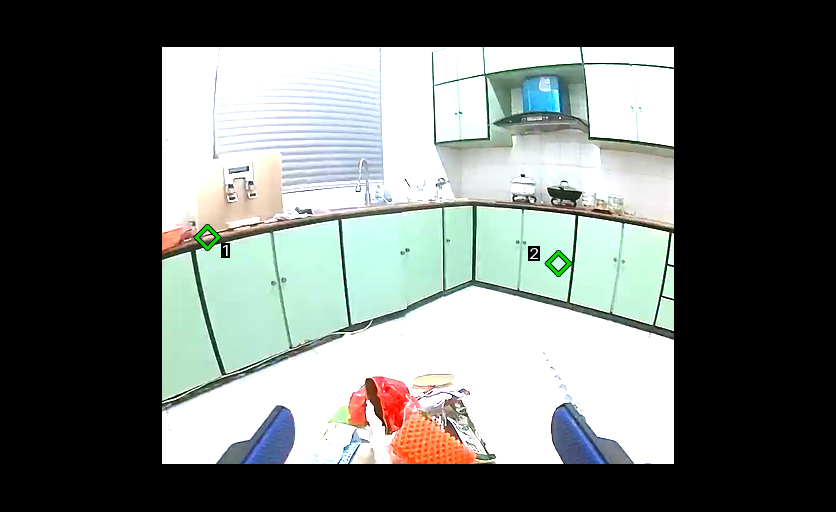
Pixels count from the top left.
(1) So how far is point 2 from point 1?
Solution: The distance is about 2.33 m.
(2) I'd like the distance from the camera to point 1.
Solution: About 1.33 m from the camera.
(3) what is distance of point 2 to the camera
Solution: That's 2.29 m.
